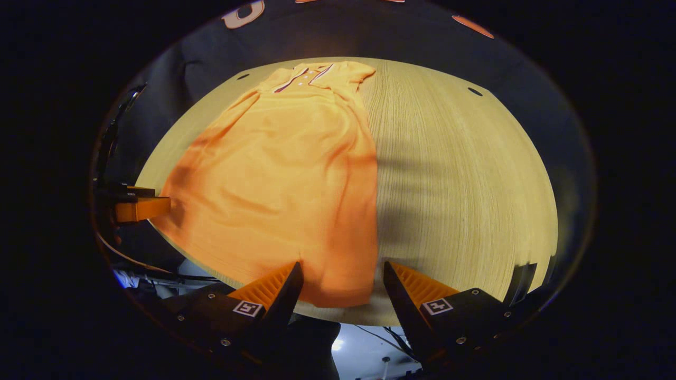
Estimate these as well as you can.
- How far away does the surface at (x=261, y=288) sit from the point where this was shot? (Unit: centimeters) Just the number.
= 9.3
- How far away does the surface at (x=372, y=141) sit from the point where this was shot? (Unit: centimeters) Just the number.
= 19.1
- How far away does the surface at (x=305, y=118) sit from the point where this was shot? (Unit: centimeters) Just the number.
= 21.0
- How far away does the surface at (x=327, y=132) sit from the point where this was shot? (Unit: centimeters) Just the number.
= 19.6
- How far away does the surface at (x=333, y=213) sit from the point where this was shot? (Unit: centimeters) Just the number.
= 15.4
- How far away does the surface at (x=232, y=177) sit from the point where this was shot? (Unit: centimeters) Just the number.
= 17.5
